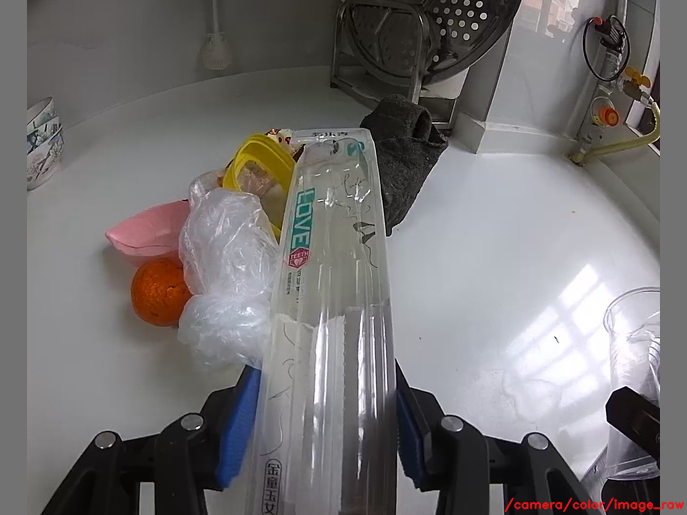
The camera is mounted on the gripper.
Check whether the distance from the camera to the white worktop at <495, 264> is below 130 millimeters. no
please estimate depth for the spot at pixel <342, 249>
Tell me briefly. Its depth is about 134 millimeters.
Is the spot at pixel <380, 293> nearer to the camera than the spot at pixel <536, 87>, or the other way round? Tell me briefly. Going with the spot at pixel <380, 293>.
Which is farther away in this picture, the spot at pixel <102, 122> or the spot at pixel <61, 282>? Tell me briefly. My answer is the spot at pixel <102, 122>.
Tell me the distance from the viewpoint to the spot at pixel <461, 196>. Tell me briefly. That's 274 millimeters.
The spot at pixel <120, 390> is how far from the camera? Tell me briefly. 123 millimeters, roughly.
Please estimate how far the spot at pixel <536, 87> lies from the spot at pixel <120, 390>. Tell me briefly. Around 544 millimeters, point to point.
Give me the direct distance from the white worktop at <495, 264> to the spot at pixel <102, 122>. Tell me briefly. I'd say 543 millimeters.
